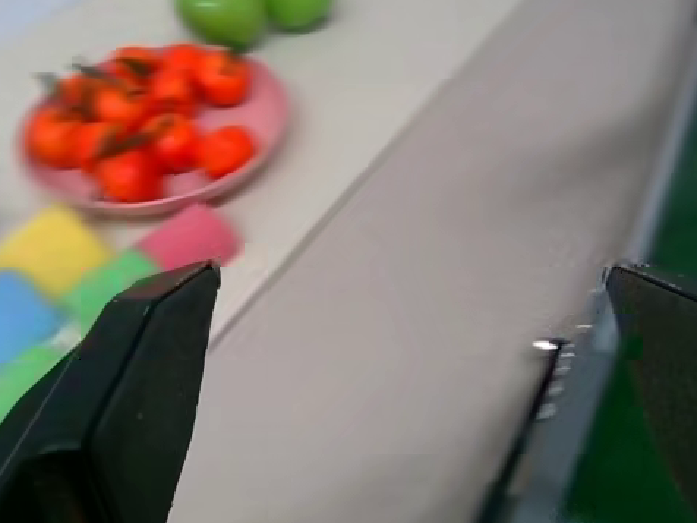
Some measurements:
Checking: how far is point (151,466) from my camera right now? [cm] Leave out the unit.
7.3
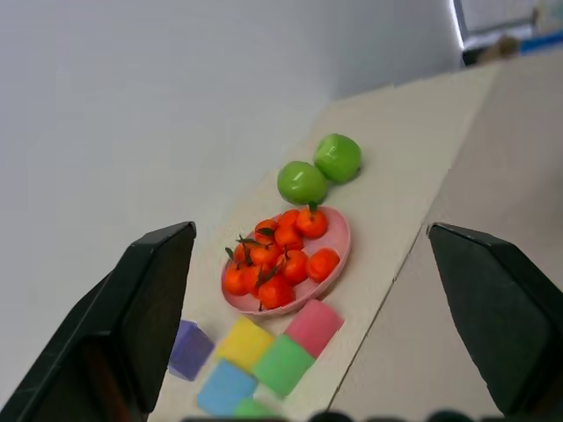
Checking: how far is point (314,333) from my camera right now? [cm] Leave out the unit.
35.1
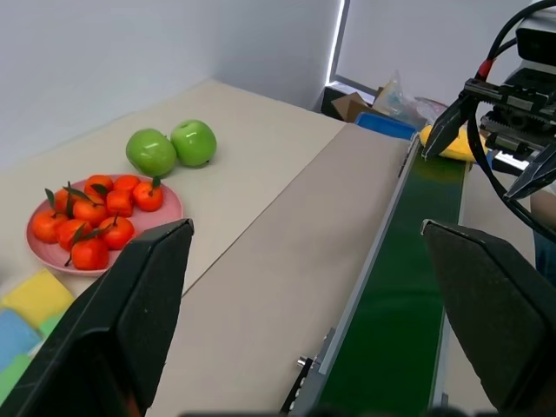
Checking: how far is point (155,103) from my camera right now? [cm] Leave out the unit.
75.7
